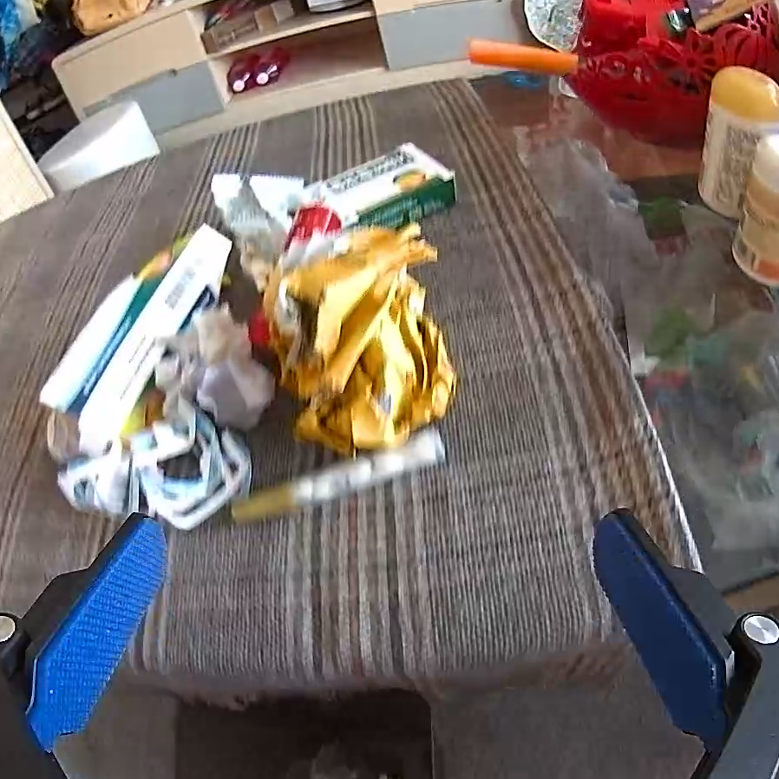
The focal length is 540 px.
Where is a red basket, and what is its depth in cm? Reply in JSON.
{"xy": [680, 62], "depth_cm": 27.2}
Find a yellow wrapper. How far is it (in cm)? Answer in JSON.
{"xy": [368, 348], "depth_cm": 21.5}
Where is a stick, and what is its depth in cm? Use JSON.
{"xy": [342, 478], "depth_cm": 23.8}
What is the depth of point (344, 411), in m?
0.217
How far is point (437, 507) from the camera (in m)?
0.228
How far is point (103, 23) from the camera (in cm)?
119.6
